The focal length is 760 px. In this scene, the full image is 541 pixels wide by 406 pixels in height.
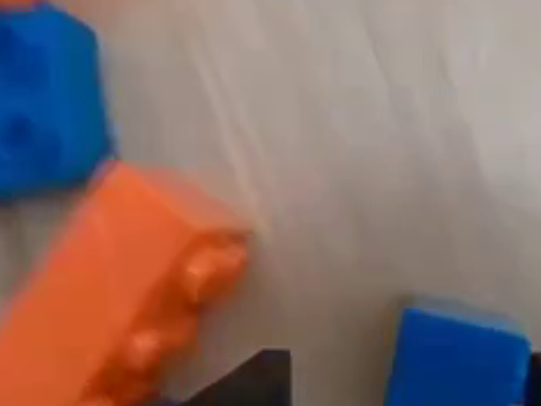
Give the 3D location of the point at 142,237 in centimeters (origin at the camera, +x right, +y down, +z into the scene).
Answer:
(-2.1, 0.6, 12.6)

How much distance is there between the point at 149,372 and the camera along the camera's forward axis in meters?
0.141

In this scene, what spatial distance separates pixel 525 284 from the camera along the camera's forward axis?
143 millimetres

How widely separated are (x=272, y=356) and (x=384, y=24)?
0.260ft

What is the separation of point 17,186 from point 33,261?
2.2cm

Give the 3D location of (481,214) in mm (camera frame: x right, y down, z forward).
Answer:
(42, 2, 145)

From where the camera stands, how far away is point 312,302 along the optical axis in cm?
15.2

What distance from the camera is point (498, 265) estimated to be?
0.144 metres

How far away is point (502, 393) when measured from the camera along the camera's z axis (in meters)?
0.117

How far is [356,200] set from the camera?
0.150 meters

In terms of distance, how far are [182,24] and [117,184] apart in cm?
4.7

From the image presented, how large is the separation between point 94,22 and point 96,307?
0.218ft

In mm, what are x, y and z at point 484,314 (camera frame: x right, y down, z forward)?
(42, 22, 144)

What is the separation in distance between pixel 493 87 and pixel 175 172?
0.067 m

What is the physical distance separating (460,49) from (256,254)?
0.058 metres

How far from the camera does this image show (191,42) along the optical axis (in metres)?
0.159

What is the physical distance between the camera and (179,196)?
0.136 metres

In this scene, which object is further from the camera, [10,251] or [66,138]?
[10,251]

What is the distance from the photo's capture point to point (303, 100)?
0.154m
